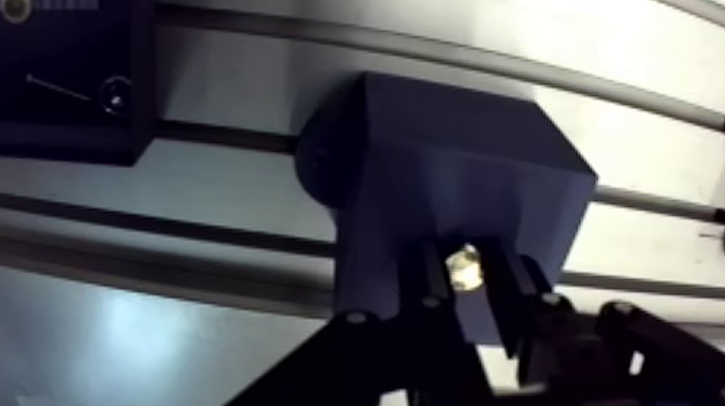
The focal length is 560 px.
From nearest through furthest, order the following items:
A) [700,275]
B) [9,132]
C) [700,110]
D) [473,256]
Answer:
[473,256]
[9,132]
[700,110]
[700,275]

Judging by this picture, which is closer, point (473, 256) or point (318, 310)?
point (473, 256)

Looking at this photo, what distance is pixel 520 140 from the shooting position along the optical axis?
0.181 m

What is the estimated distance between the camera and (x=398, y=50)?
221mm

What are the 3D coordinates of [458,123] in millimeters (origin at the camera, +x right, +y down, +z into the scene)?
(32, -27, 184)

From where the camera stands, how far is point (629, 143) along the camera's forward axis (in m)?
0.237

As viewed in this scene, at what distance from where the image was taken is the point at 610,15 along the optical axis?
0.682ft

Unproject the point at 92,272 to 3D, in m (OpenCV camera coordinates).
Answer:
(-0.135, 0.034, 0.256)

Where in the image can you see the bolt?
(464, 265)

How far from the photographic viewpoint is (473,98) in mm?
213

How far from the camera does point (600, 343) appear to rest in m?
0.108

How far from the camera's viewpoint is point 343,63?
0.218 metres

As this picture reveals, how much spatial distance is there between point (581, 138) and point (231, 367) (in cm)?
20.8

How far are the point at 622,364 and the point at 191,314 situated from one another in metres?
0.204

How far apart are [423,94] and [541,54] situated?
56mm

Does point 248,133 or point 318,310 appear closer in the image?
point 248,133

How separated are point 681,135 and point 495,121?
11.3cm

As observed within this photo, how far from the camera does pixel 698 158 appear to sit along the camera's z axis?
9.48 inches
